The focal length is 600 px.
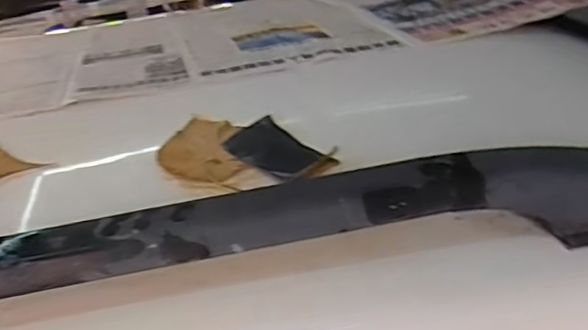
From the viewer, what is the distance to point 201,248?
0.44 m

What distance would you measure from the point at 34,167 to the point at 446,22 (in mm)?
643

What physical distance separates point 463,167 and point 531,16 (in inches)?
20.29

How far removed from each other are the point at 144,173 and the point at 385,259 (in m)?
0.24

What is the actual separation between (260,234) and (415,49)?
0.49m

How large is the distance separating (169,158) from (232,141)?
0.07m

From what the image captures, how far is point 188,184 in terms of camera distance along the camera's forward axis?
0.57 meters

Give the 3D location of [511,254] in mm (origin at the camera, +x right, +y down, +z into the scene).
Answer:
(167, 71, 500)

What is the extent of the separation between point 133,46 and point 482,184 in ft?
2.38

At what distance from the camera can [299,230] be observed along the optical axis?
458mm

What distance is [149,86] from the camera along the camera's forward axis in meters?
0.82

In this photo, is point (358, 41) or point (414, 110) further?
point (358, 41)

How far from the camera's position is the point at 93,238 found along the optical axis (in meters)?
0.44

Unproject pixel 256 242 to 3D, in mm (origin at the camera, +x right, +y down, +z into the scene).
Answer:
(-30, 58, 452)

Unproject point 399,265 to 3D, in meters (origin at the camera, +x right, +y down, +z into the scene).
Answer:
(0.083, 0.082, 0.502)

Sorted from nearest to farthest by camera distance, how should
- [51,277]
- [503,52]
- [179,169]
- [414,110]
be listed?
1. [51,277]
2. [179,169]
3. [414,110]
4. [503,52]

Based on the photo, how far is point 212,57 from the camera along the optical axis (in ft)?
2.96

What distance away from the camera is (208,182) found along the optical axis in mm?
575

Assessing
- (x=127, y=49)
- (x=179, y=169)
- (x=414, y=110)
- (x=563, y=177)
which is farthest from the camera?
(x=127, y=49)

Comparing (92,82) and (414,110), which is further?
(92,82)

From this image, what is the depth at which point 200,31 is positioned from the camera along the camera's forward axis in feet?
3.51

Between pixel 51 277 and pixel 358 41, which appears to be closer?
pixel 51 277

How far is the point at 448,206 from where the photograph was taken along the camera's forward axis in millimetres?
478
